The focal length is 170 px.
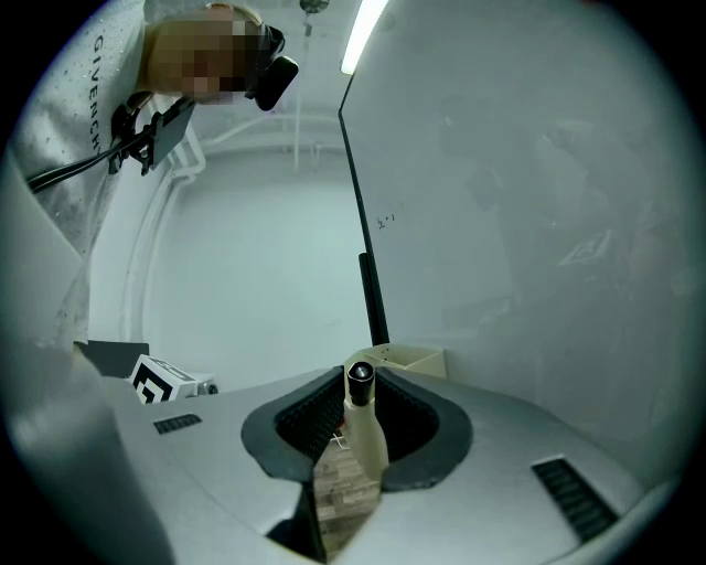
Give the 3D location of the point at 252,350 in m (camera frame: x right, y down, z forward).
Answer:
(-0.923, 0.614, 1.312)

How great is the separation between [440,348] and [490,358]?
0.057m

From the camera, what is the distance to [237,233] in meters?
1.511

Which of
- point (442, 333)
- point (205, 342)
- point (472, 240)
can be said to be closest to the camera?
point (472, 240)

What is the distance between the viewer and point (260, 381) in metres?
1.263

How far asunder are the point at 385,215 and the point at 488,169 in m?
0.162

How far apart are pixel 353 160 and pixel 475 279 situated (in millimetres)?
387

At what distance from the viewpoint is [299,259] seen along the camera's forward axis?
1619 millimetres

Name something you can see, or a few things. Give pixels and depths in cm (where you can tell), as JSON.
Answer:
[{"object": "bin", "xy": [414, 356], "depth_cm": 19.8}, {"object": "whiteboard marker", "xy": [364, 436]}, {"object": "frame post", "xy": [374, 297], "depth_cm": 29.3}]

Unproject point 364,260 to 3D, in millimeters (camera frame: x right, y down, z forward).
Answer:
(19, -41, 315)

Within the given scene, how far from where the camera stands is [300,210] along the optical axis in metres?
1.748

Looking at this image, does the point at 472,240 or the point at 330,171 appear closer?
the point at 472,240

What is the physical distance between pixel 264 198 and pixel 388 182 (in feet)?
6.504

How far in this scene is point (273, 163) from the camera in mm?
1803

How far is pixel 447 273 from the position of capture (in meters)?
0.156

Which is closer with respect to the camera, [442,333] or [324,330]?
[442,333]

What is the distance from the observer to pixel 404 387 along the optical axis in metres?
0.072

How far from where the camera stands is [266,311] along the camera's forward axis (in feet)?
4.680
